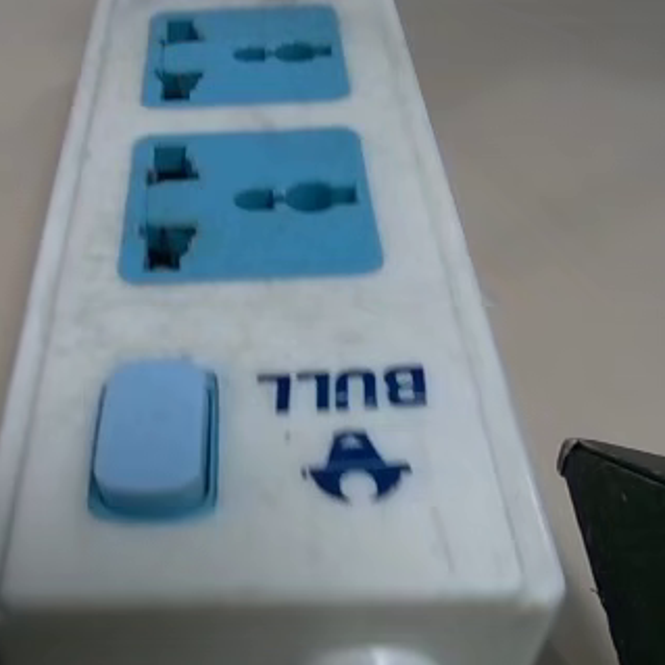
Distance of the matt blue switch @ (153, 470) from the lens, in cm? Around 7.9 centimeters.
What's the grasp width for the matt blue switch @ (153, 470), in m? Best guess: 0.012 meters.
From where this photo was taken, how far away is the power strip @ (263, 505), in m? The depth is 0.080 meters.
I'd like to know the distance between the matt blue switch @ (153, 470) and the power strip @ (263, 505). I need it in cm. I get 1.1 centimeters.
